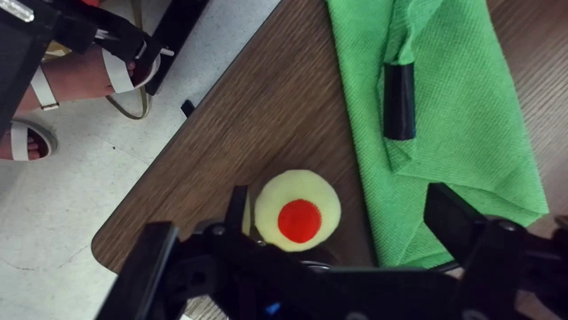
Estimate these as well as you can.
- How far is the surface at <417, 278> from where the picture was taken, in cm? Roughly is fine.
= 10
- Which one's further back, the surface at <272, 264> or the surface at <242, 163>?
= surface at <242, 163>
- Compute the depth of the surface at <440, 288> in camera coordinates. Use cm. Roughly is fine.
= 9
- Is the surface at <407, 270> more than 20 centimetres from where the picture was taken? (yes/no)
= No
